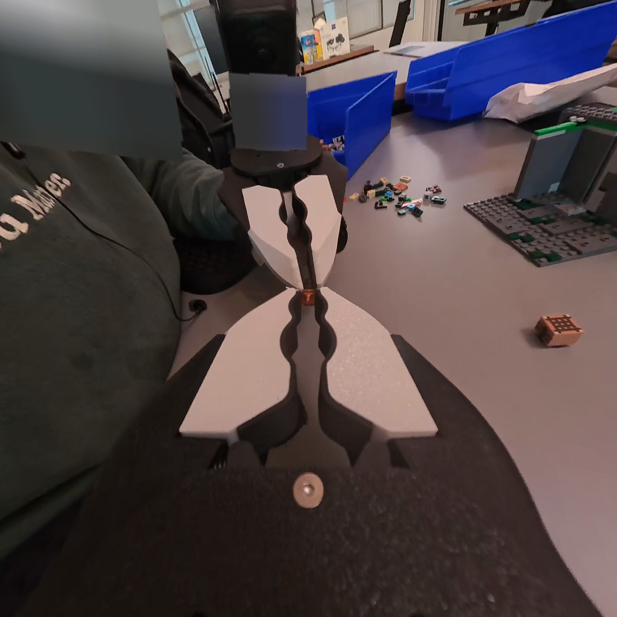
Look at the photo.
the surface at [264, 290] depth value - 0.292 metres
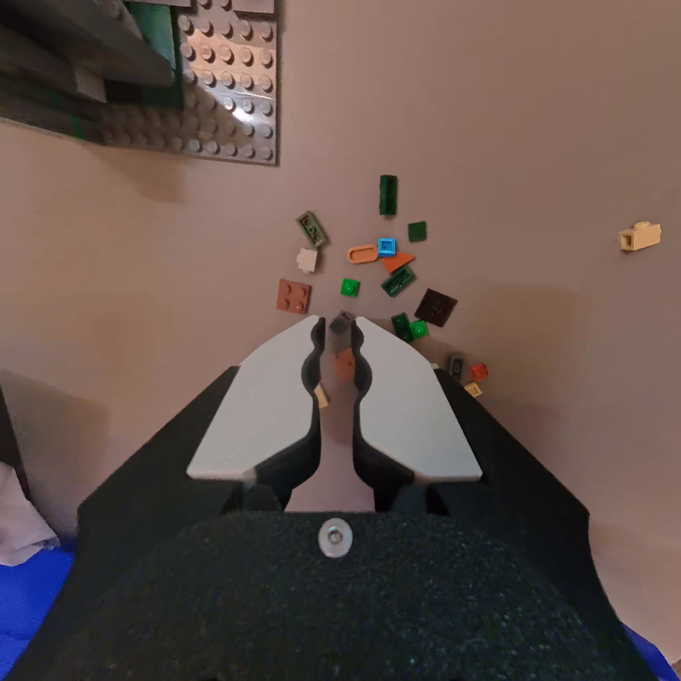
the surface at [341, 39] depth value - 0.113 metres
